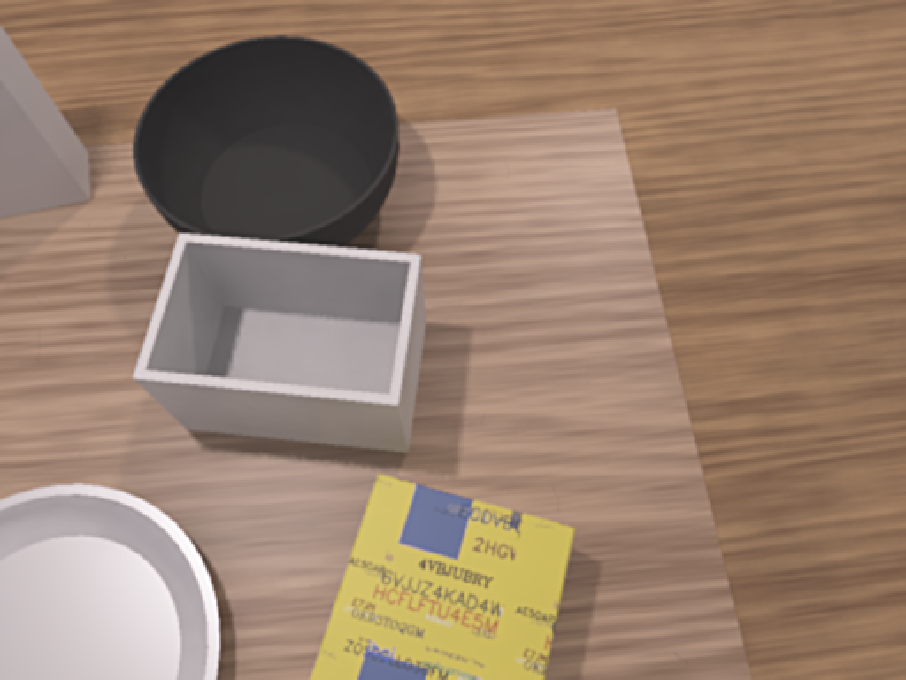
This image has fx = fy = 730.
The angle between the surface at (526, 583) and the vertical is 90°.
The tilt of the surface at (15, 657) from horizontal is 0°.
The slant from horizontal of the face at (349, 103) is 65°.
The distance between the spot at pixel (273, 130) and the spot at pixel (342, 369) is 16 centimeters.
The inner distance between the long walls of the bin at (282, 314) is 6 centimeters.
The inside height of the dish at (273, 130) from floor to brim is 5 centimeters.
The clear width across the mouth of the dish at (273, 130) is 13 centimeters.
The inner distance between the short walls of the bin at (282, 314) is 10 centimeters.
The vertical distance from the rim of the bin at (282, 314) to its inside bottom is 6 centimeters.
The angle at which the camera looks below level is 64°.
